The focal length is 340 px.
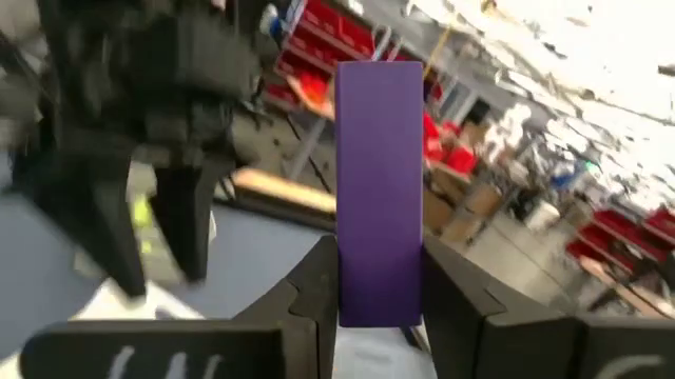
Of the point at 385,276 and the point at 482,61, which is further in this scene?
the point at 482,61

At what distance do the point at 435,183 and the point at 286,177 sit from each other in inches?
68.28

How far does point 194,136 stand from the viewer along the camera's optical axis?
21.1cm

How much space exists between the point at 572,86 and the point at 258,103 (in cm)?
427.5

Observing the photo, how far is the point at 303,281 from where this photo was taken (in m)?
0.072

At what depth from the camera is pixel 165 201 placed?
0.704ft

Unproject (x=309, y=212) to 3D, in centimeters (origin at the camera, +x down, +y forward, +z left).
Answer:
(4.5, 72.8, 6.1)

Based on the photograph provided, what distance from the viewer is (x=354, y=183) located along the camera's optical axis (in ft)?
0.302

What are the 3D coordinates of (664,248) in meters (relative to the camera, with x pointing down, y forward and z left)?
(0.683, 3.964, -3.836)

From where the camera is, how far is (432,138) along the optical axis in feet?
9.095

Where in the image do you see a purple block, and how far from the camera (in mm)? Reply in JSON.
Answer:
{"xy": [379, 190], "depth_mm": 92}

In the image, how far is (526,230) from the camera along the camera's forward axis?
5126 millimetres

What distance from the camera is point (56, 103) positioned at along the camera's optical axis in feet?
0.460

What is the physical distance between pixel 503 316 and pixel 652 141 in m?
5.979

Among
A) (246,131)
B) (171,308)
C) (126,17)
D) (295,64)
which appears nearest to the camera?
(126,17)

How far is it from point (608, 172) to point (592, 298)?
316.6cm

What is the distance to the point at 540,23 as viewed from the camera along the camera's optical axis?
4.382 metres

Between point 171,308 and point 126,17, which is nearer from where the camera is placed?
point 126,17
